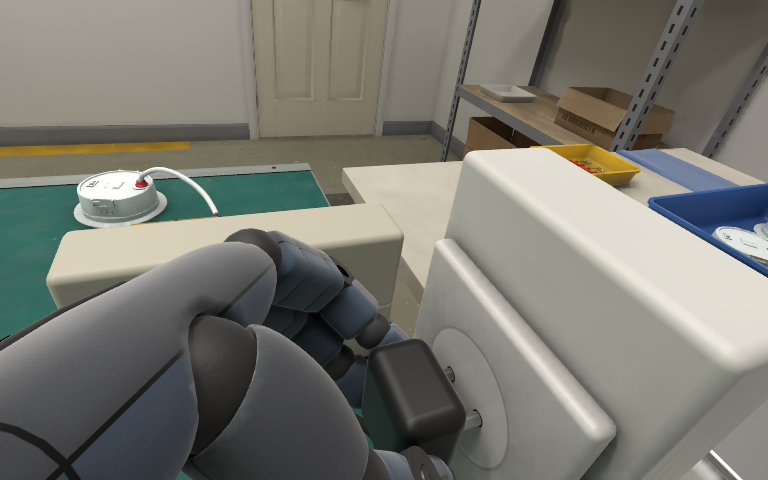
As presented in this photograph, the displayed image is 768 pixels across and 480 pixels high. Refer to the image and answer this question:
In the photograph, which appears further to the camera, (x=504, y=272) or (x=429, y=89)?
(x=429, y=89)

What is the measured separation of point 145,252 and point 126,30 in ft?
7.847

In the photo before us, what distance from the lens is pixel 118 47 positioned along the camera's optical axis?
204.1cm

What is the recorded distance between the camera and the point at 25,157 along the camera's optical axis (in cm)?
202.2

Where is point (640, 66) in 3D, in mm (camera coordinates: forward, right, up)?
(1518, 968, 655)

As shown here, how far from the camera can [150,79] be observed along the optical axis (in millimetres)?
2170

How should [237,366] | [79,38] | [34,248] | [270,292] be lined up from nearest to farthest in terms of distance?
[237,366], [270,292], [34,248], [79,38]

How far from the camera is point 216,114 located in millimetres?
2392

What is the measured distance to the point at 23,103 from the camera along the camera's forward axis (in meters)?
2.027

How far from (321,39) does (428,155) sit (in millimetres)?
956

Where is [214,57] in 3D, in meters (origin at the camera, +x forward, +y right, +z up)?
(2.222, -0.937, 1.008)

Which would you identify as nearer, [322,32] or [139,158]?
[139,158]

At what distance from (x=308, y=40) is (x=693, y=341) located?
2.620m

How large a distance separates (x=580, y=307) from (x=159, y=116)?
8.704 feet

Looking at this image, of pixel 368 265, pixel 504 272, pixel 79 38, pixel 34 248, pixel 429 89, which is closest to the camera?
pixel 504 272

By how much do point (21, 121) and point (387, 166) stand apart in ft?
7.892

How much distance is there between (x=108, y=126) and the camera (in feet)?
7.261

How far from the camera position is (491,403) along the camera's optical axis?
132mm

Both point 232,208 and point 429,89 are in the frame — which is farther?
point 429,89

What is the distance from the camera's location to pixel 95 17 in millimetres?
1943

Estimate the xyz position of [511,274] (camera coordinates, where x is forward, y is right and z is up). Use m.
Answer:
(0.129, 0.041, -0.011)

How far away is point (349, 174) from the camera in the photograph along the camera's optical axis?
23.36 inches

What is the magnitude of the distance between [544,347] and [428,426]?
1.59 inches
